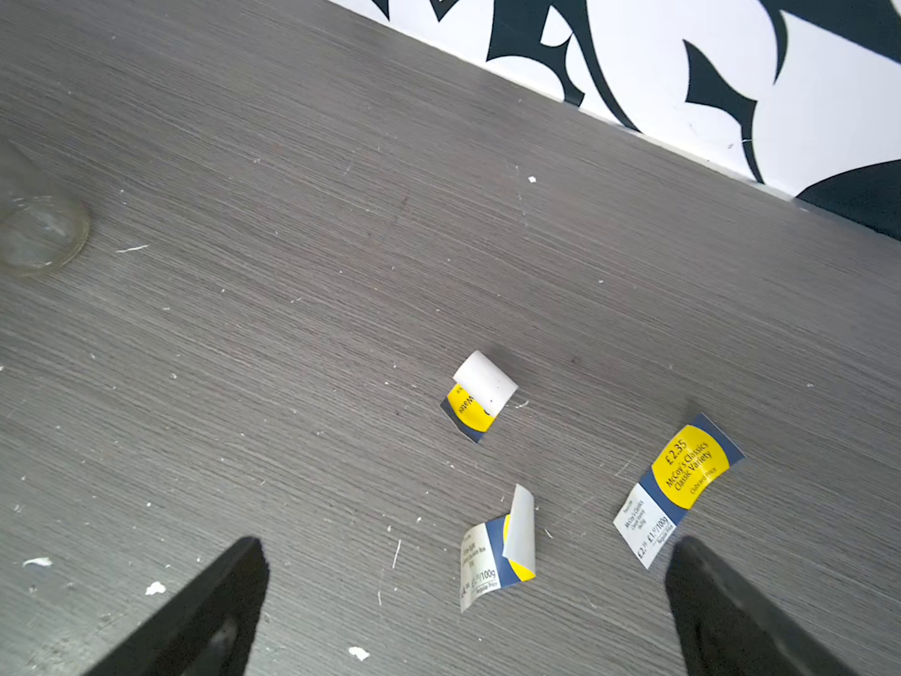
Q: How far do I shift left or right to line up with the yellow paper label at x=691, y=460 in inches? Roughly is fine. Digits only. Use signs: + is right.
A: +7
Q: Question for the scene: gripper goes 18 inches ahead in its facing direction — is the yellow paper label at x=691, y=460 still beyond it?
A: No
